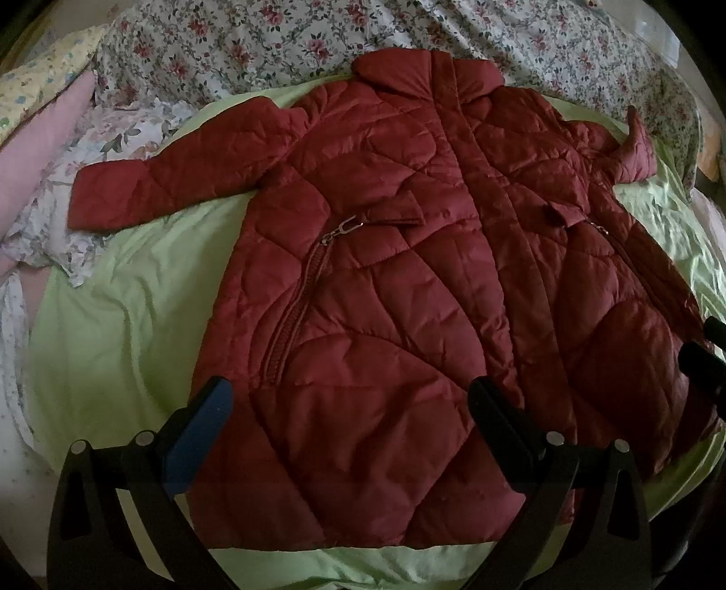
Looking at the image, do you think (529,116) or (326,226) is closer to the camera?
(326,226)

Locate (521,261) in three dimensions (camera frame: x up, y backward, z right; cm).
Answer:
(3.1, -21.4, 15.2)

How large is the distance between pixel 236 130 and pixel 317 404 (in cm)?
35.6

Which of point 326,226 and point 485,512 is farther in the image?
point 326,226

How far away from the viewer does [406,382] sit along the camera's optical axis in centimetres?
17.5

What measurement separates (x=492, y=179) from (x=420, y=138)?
0.331ft

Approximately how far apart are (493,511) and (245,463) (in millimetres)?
161

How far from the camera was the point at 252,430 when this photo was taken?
155 millimetres

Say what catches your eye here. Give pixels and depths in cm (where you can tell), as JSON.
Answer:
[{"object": "light green sheet", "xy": [118, 318], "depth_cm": 26.0}, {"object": "crumpled white floral cloth", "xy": [51, 204]}, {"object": "red quilted coat", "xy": [386, 282], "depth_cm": 21.4}]

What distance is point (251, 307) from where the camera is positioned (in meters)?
0.208

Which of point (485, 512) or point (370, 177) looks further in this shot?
point (370, 177)

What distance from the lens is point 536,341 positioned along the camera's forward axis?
0.602 ft

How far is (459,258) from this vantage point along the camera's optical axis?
220mm

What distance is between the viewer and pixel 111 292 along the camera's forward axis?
0.281 meters

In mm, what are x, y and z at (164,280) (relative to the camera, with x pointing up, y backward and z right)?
(20, -275, -217)

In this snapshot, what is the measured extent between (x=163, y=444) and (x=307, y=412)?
0.351 feet

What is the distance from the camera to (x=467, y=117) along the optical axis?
329mm

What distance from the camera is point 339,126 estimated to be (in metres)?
0.308
